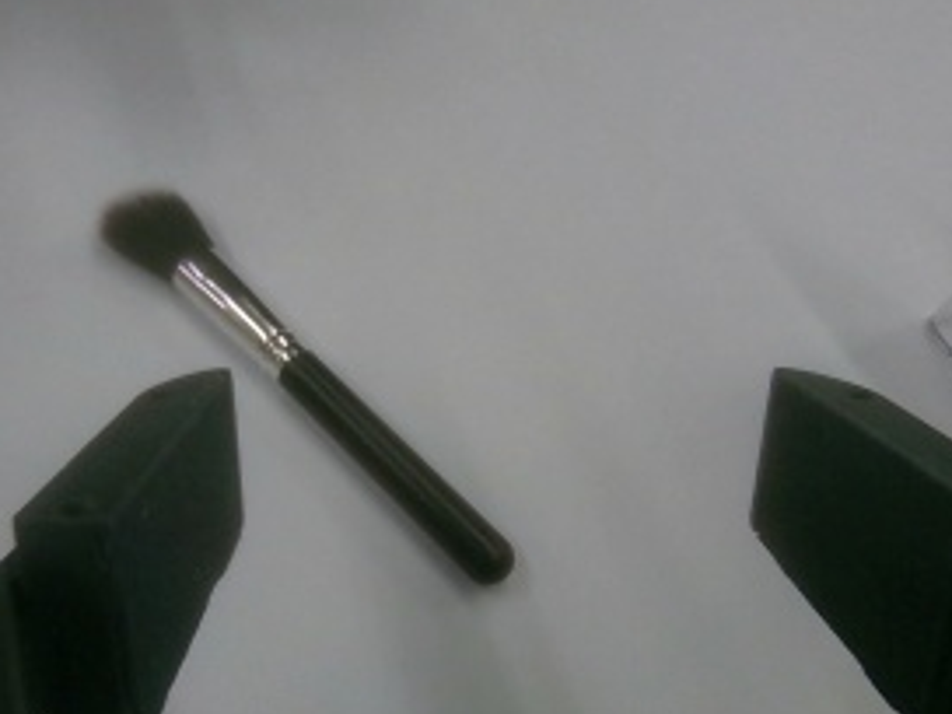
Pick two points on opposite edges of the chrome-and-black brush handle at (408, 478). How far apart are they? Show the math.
True size ≈ 7.6 cm
Edges: (292, 362), (505, 575)
Size in the image = sqrt((505 - 292)^2 + (575 - 362)^2) = 301 px
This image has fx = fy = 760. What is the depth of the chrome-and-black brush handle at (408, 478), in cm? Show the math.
Distance from the camera = focal length * true size / size in the image = 760 * 7.6 / 301 = 19.2 cm
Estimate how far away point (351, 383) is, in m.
0.202
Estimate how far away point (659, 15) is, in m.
0.311
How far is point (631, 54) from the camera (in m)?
0.294
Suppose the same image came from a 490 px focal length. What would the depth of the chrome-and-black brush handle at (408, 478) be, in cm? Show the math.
Distance from the camera = focal length * true size / size in the image = 490 * 7.6 / 301 = 12.4 cm
